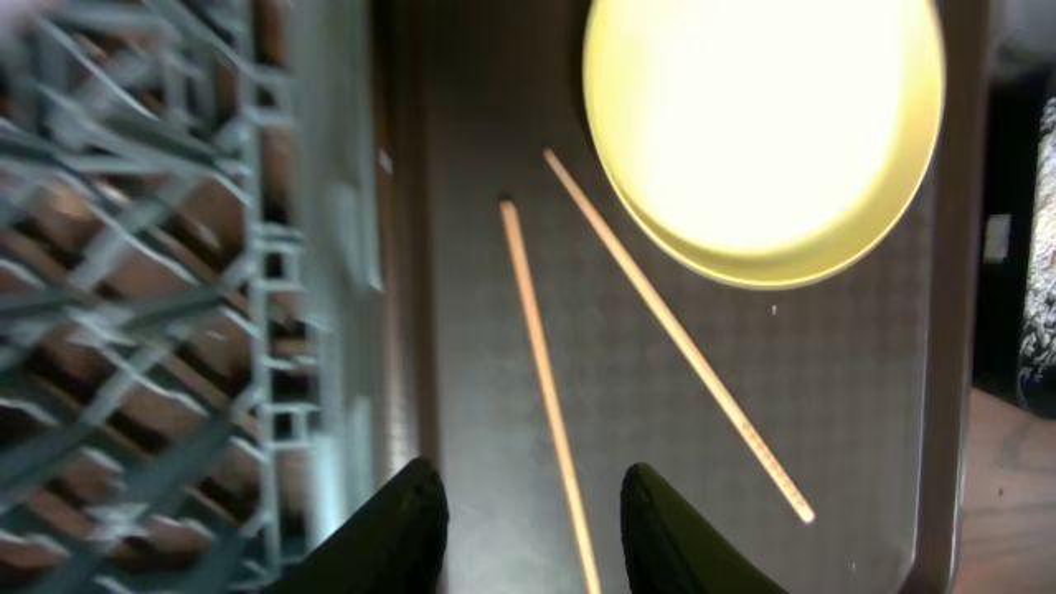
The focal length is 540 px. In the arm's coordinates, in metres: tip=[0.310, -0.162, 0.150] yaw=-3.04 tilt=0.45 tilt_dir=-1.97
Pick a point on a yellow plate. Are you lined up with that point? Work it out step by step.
Yellow plate: pixel (764, 99)
Going straight down, the gripper lands at: (453, 349)
Gap right in the image ≈ 0.150 m
Gap up in the image ≈ 0.121 m
Image right, in the arm's axes = (cos(yaw), sin(yaw)) = (cos(-3.04), sin(-3.04)) = (-0.995, -0.101)
Image up, in the arm's axes = (-sin(yaw), cos(yaw)) = (0.101, -0.995)
Move = gap right × image right + gap up × image up = 0.150 × (-0.995, -0.101) + 0.121 × (0.101, -0.995) = (-0.137, -0.136) m
New position = tip + move = (0.310, -0.162) + (-0.137, -0.136) = (0.173, -0.298) m
Distance to move = √((-0.137)² + (-0.136)²) = 0.193 m
Lined up (within 0.02 m)? 0.193 ≥ 0.02, so no
